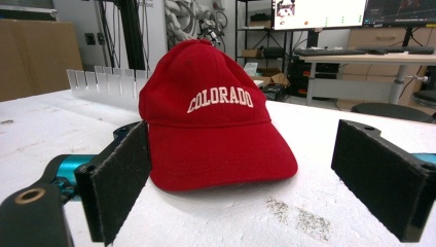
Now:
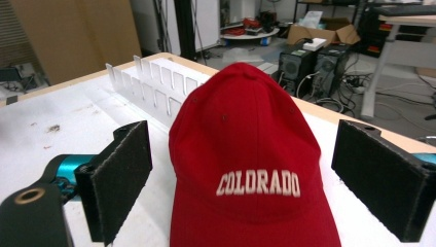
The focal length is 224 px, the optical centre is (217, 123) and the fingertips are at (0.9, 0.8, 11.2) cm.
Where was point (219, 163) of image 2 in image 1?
[187, 93]
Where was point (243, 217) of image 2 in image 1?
[211, 124]
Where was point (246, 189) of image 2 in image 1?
[211, 101]
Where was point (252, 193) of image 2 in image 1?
[216, 103]
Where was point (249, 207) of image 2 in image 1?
[215, 114]
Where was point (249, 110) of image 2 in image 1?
[207, 55]
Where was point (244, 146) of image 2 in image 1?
[207, 74]
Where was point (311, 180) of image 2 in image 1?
[260, 103]
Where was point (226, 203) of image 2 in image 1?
[196, 116]
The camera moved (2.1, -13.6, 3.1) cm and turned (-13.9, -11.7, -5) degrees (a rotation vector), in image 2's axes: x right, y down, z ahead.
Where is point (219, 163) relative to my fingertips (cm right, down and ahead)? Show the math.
Same point in image 1: (187, 93)
Lens distortion: small
Corrected for the turn = (187, 93) rotated by (13.9, 11.7, 5) degrees = (238, 34)
Shift in y = 34 − 163 = -129 px
Pixels from centre = 34 − 123 = -89 px
Depth = (focal length × move down − pixels from centre × move ahead) ÷ shift = (224 × (-13.6) − (-89) × 3.1) ÷ (-129) = (-3046.4 − (-275.9)) ÷ (-129) = -2770.5 ÷ (-129) = 21.5 cm
Right of the camera = (x − centre x) × depth ÷ focal length = (219 − 217) × 21.5 ÷ 224 = 0.2 cm
Down from the camera = (y − centre y) × depth ÷ focal length = (163 − 123) × 21.5 ÷ 224 = 3.8 cm
From the fingertips = (right, down, depth) − fingertips = (0.2, 3.8, 21.5) − (0.9, 0.8, 11.2) = (-0.7, 3.0, 10.3) cm
Between the fingers? no
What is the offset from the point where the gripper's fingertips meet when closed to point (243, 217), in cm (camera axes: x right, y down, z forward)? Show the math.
Same point in image 1: (211, 124)
Lens distortion: small
Corrected for the turn = (211, 124) rotated by (13.9, 11.7, 5) degrees = (260, 70)
Shift in y = 70 − 217 = -147 px
Pixels from centre = 70 − 123 = -53 px
Depth = (focal length × move down − pixels from centre × move ahead) ÷ shift = (224 × (-13.6) − (-53) × 3.1) ÷ (-147) = (-3046.4 − (-164.3)) ÷ (-147) = -2882.1 ÷ (-147) = 19.6 cm
Right of the camera = (x − centre x) × depth ÷ focal length = (243 − 217) × 19.6 ÷ 224 = 2.3 cm
Down from the camera = (y − centre y) × depth ÷ focal length = (217 − 123) × 19.6 ÷ 224 = 8.2 cm
From the fingertips = (right, down, depth) − fingertips = (2.3, 8.2, 19.6) − (0.9, 0.8, 11.2) = (1.4, 7.4, 8.4) cm
Between the fingers? no
